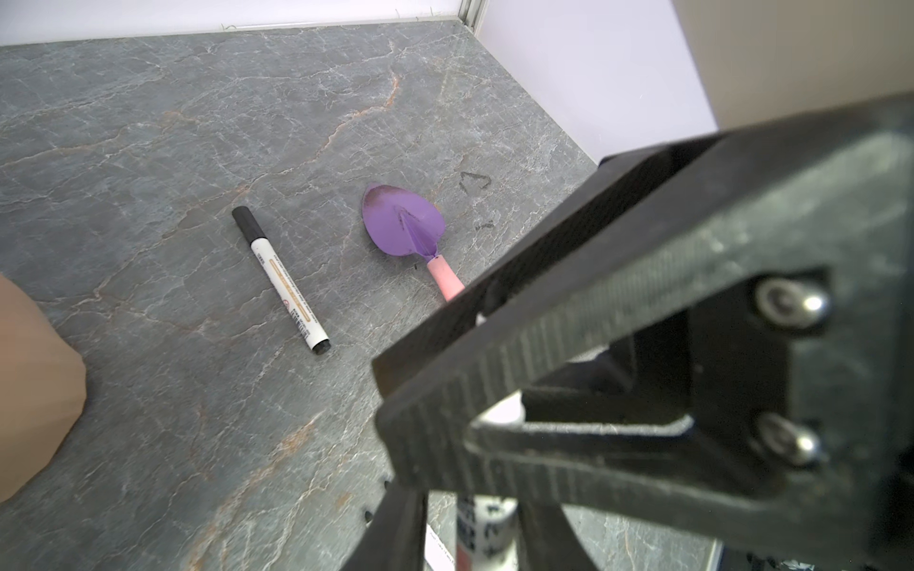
- The short black cylindrical cap at <245, 221>: how far above or below the gripper axis, as the wrist camera sees it? No need to be exact. Write numbers in words.
- Up by one centimetre
- Tell me the sideways distance I'd have to cover to line up with the purple scoop. No need to be exact. Write numbers in words.
- Left by five centimetres
- Is the short black cylindrical cap at <245, 221> located at the right of the gripper, in this picture? Return a boolean.
- False
- Sideways, where's the white pen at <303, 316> compared to the fingertips? No need to be exact. Write numbers in words.
- Left by twelve centimetres
